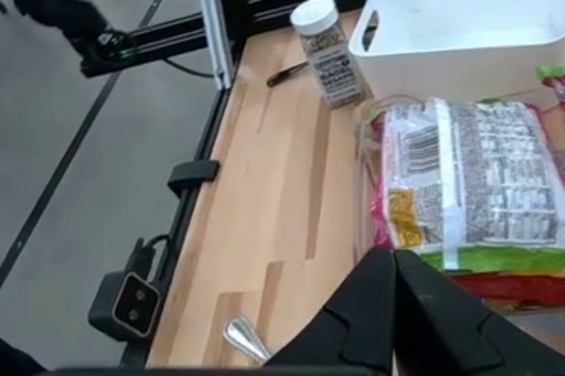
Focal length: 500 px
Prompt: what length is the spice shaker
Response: Looks like 11.1 centimeters.

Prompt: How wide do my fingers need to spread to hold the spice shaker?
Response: Somewhere near 4.0 centimeters.

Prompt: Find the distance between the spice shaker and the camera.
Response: Approximately 45.4 centimeters.

